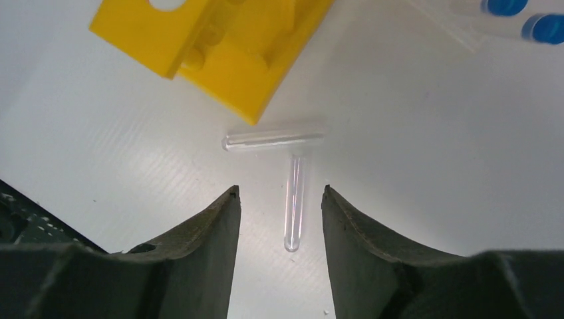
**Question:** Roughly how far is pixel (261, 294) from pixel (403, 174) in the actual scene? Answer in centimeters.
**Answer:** Estimated: 15 cm.

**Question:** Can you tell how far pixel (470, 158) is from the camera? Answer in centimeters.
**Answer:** Roughly 22 cm.

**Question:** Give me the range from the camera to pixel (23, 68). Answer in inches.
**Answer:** Approximately 8 in.

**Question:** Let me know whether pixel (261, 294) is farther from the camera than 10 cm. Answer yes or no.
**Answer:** Yes

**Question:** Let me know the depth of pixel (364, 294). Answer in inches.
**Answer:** 3 in.

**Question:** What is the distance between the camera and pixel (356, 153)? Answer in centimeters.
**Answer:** Somewhere near 22 cm.

